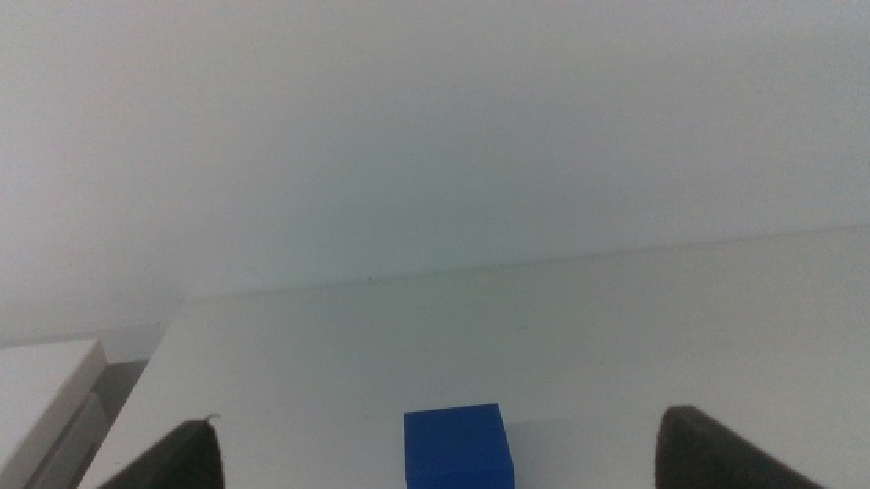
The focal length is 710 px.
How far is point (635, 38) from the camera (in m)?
0.569
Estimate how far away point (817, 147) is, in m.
0.611
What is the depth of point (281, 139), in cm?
59.5
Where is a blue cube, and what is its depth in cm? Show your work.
Location: (459, 464)
Opposite edges: (406, 486), (512, 474)
Size in the image = √((512 − 406)² + (486 − 474)²) = 107 px
True size ≈ 4.8 cm
Depth = focal length × true size ÷ size in the image = 710 × 4.8 ÷ 107 = 31.9 cm
